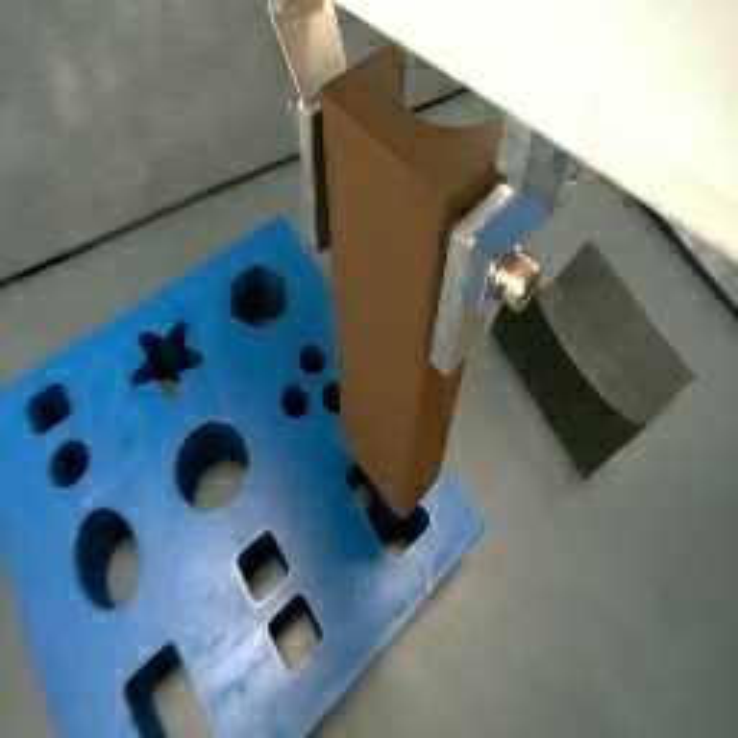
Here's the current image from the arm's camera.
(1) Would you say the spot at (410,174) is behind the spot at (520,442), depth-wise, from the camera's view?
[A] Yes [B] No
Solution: [B]
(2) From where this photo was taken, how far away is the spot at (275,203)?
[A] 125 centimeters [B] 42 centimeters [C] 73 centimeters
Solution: [B]
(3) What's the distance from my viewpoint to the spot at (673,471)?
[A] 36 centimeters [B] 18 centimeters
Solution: [A]
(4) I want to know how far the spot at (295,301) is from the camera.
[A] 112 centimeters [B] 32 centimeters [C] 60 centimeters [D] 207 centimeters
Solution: [B]
